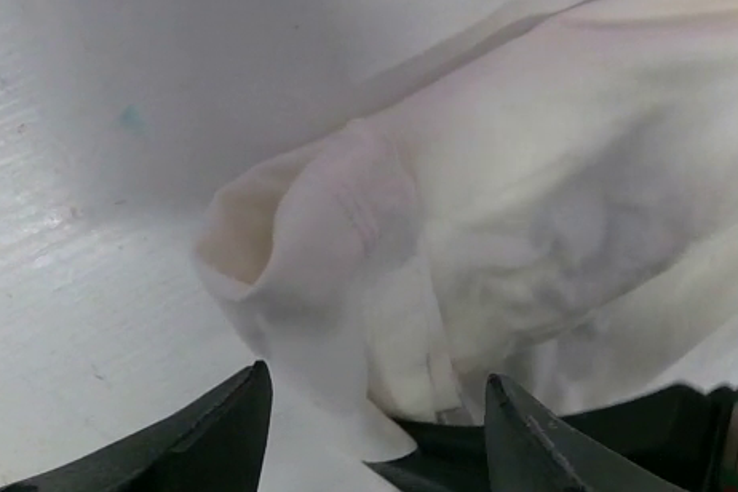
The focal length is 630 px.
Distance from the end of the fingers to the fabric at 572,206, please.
From the fingertips, the distance to the fabric at 572,206 comes to 10.8 cm.
